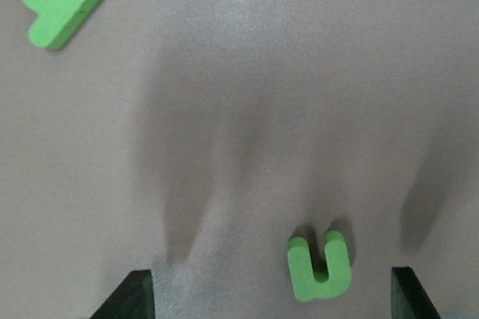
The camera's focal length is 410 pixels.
Find the gripper displacement, left-right and up-down in the camera view, that aligns it with the small green letter located at (62, 11).
left: 2.7 in; up: 4.0 in
